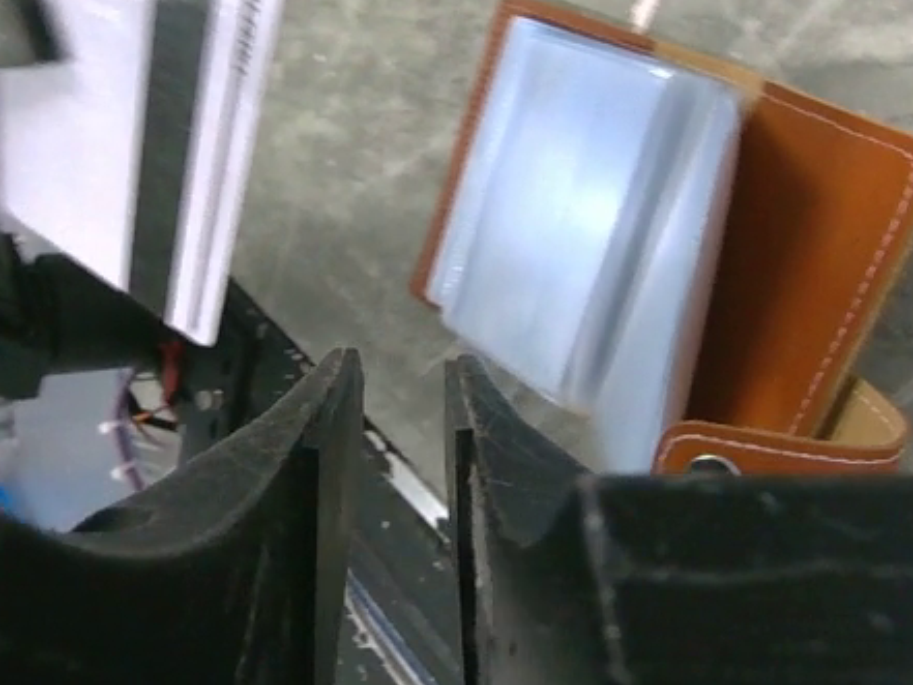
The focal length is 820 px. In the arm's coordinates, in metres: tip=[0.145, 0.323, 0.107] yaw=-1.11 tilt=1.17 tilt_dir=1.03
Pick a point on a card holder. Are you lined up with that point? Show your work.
Card holder: at (812, 414)
Where the gripper would land, going straight down: (675, 341)
Error right in the image ≈ 0.044 m
Error up in the image ≈ -0.010 m
Image right, in the arm's axes = (cos(yaw), sin(yaw)) = (cos(-1.11), sin(-1.11)) = (0.445, -0.896)
Image up, in the arm's axes = (-sin(yaw), cos(yaw)) = (0.896, 0.445)
Move = error right × image right + error up × image up = 0.044 × (0.445, -0.896) + (-0.010) × (0.896, 0.445) = (0.011, -0.044) m
Goal = tip + move = (0.145, 0.323) + (0.011, -0.044) = (0.156, 0.279) m
Length of the move = √(0.011² + (-0.044)²) = 0.045 m
Lined up (within 0.02 m)? 0.045 ≥ 0.02, so no
